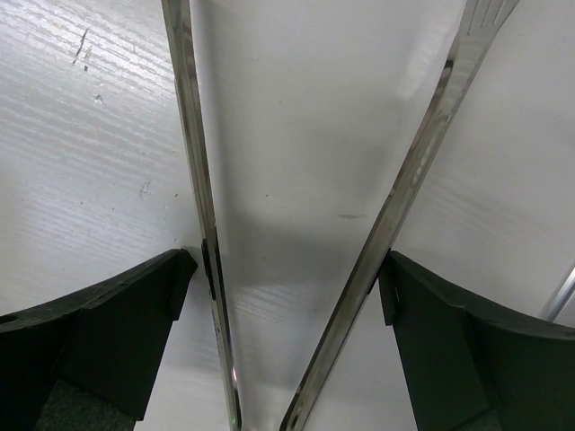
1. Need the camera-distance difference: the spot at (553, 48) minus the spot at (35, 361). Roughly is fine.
around 7 centimetres
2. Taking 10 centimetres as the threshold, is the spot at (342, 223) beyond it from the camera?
yep
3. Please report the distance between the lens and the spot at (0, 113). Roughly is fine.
around 13 centimetres
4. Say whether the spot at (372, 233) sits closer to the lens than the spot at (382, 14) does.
nope
